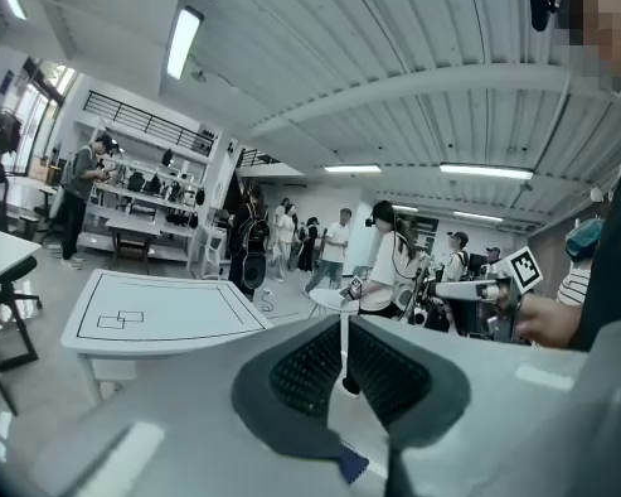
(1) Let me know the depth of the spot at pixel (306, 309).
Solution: approximately 288.4 centimeters
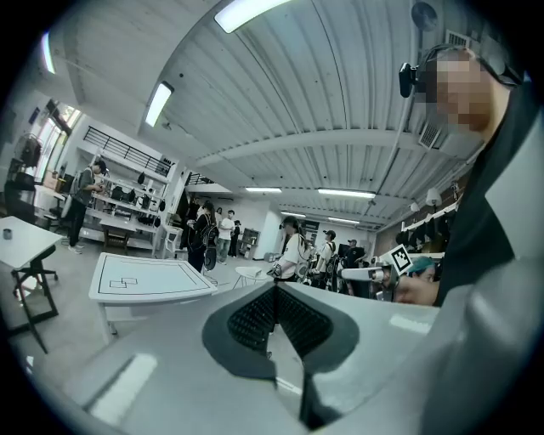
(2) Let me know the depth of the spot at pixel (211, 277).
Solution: approximately 252.3 centimeters
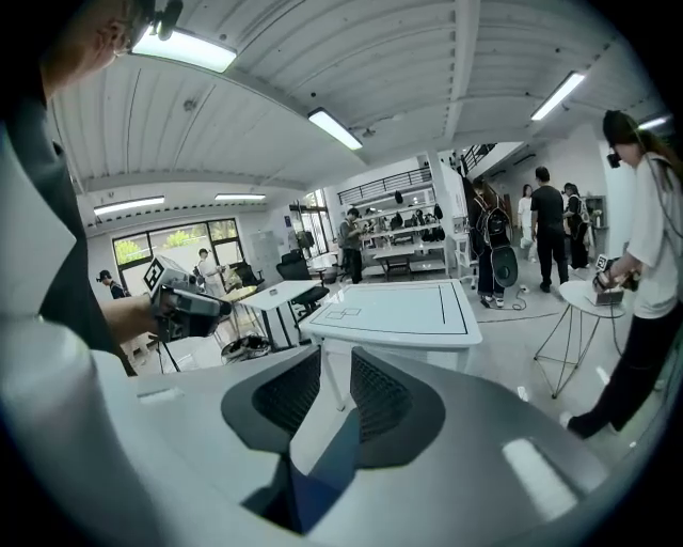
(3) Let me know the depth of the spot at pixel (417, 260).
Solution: approximately 372.1 centimeters
